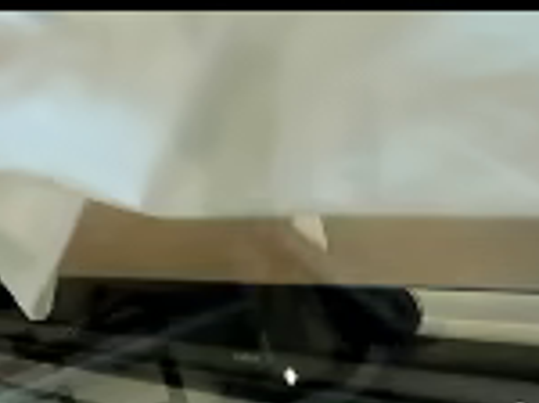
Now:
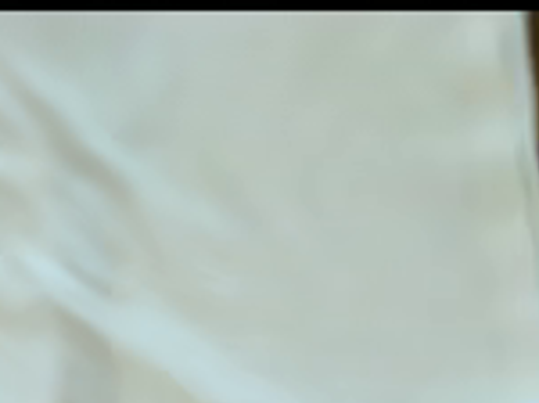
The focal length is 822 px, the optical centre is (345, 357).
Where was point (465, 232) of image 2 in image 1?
out of view
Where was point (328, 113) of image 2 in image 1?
out of view
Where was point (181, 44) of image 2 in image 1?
out of view
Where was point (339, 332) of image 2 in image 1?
out of view
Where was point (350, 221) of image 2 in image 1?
out of view
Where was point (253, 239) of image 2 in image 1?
out of view
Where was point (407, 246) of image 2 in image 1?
out of view
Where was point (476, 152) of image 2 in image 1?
out of view
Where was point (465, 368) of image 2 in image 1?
out of view
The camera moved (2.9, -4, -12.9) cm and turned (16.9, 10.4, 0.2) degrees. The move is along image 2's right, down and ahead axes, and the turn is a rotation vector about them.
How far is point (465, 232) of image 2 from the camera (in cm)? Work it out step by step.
Match in image 1: out of view, so can't triangulate
Depth ~ 34.7 cm
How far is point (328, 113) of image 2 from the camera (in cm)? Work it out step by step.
Match in image 1: out of view, so can't triangulate
Depth ~ 37.6 cm
